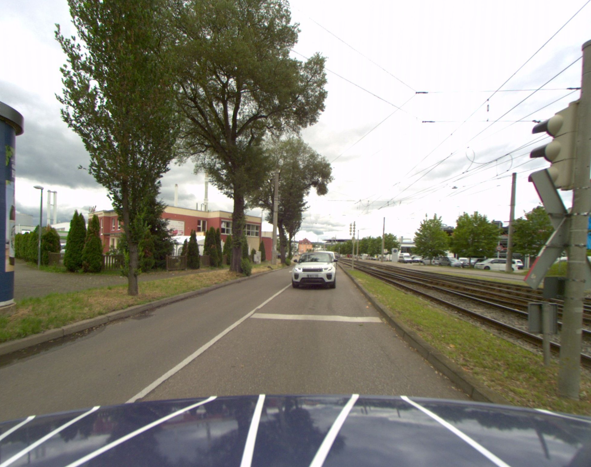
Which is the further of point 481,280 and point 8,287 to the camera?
point 481,280

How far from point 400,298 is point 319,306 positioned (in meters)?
3.03

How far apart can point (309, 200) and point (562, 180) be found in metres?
35.1

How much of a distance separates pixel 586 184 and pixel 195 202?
4374 cm

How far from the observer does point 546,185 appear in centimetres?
311

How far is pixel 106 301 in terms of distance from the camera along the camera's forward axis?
23.8 feet

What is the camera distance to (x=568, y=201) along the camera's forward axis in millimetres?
3160

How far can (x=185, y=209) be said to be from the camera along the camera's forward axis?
1406 inches

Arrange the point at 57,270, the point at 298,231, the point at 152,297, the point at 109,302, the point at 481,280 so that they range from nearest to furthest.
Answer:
1. the point at 109,302
2. the point at 152,297
3. the point at 57,270
4. the point at 481,280
5. the point at 298,231

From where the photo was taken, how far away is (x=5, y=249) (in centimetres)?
485

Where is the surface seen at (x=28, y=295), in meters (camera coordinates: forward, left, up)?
(8.11, 8.94, -2.03)

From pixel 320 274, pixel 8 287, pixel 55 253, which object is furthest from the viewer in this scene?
pixel 55 253

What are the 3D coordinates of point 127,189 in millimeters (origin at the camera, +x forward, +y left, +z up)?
(7508, 4829, 1260)

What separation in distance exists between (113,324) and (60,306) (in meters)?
1.87

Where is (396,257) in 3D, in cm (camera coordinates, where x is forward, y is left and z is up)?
(7371, -2503, -635)

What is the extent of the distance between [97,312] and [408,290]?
41.4 ft

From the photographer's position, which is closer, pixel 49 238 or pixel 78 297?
pixel 78 297

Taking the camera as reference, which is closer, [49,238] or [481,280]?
[49,238]

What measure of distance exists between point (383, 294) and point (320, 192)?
89.6 feet

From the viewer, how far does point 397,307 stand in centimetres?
769

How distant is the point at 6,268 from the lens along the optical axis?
4853mm

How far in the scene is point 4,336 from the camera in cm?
414

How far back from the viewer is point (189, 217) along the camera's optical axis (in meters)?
36.1
